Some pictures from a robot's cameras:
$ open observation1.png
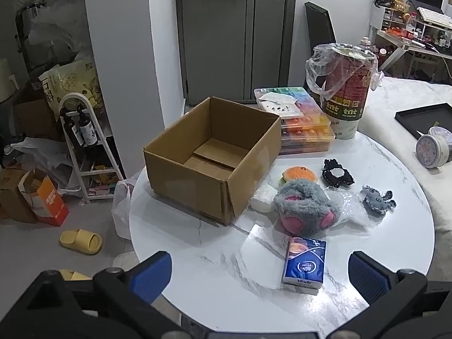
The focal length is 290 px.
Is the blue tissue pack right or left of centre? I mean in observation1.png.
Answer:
right
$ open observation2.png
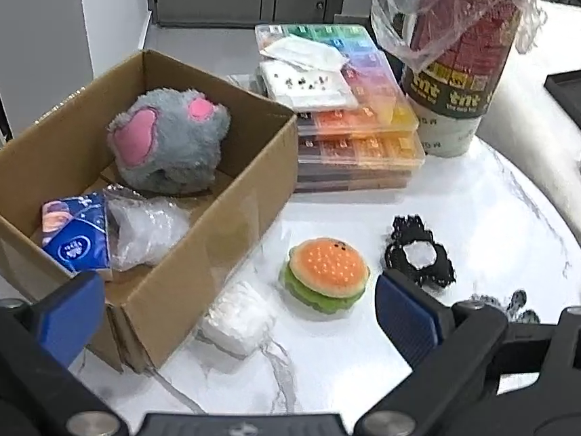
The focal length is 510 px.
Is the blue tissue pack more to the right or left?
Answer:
left
